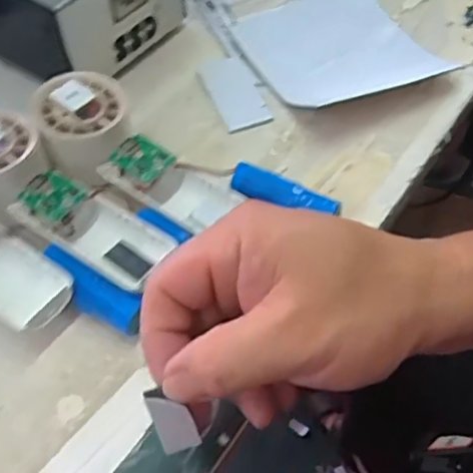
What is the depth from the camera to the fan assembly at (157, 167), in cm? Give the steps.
Edge pixels: (71, 72), (334, 214)
Real size across the line of sight ≈ 18.7 cm
Size in pixels = √((334 − 71)² + (214 − 72)²) = 299 px
Focal length ≈ 620 px
Distance = focal length × real size ÷ size in pixels = 620 × 18.7 ÷ 299 = 38.8 cm
